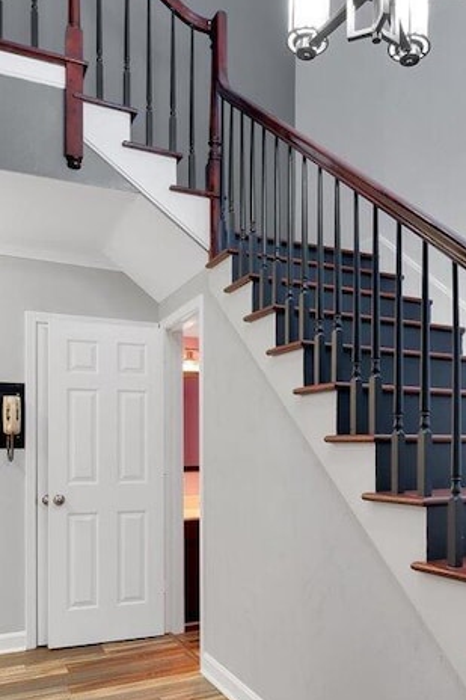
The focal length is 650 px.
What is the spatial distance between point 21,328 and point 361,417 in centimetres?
259

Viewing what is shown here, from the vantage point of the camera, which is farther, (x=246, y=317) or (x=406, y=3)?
(x=246, y=317)

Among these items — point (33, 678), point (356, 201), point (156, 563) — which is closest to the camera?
point (356, 201)

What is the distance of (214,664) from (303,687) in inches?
36.6

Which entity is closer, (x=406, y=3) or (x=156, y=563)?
(x=406, y=3)

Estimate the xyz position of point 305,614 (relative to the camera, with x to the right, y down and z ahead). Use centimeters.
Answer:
(28, 104, 241)

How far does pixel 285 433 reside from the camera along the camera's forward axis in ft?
8.63

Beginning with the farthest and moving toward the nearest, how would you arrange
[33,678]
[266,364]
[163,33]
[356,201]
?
[163,33] > [33,678] > [266,364] > [356,201]

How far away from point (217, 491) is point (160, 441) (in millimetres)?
1006

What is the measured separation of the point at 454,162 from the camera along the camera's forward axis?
348 centimetres

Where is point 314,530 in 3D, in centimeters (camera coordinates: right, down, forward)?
(31, 69, 237)

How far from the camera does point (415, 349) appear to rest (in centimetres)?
279

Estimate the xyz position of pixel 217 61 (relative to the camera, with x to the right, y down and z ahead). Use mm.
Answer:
(-52, -1440, 3585)

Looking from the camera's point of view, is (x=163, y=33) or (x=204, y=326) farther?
(x=163, y=33)

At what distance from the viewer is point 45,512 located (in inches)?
156

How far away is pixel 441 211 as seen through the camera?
3529 millimetres

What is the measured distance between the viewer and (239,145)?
3523mm

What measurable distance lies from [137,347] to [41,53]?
5.63ft

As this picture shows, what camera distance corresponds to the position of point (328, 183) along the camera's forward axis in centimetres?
451

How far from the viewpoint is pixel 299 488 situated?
2498 mm

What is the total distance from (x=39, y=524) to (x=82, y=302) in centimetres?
139

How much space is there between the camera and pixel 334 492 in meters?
2.26

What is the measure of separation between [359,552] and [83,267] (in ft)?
9.14
